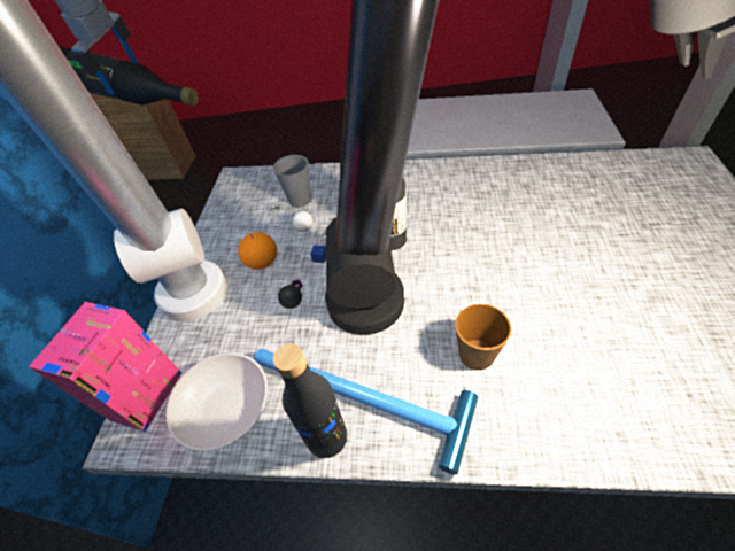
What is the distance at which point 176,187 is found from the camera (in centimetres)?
245.0

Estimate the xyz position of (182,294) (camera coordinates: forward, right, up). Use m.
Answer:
(0.722, -0.324, -0.033)

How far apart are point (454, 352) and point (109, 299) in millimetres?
949

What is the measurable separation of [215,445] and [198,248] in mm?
315

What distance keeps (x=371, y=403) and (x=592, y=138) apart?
4.342ft

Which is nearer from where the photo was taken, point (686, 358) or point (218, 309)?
point (686, 358)

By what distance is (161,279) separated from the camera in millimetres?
693

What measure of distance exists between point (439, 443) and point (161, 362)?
42.6cm

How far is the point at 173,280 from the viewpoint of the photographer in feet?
2.276

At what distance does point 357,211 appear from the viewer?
52.4 cm

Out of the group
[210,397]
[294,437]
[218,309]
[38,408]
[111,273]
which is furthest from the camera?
[111,273]

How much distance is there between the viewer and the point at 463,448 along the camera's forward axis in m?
0.542

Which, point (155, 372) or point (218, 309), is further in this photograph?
point (218, 309)

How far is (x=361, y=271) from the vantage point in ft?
1.905

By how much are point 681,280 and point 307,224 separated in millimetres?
680

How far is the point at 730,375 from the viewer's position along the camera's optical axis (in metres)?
0.591

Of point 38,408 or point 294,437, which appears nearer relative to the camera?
point 294,437

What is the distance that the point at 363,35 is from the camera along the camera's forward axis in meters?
0.377

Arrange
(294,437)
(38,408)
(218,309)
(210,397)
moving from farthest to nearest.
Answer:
(38,408) → (218,309) → (210,397) → (294,437)

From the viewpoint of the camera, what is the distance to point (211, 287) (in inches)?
29.28

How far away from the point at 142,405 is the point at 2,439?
46.8 cm

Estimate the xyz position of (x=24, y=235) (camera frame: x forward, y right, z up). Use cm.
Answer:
(87.0, -72.1, 8.3)

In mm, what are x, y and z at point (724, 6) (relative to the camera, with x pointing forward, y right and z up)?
(377, 325, 245)
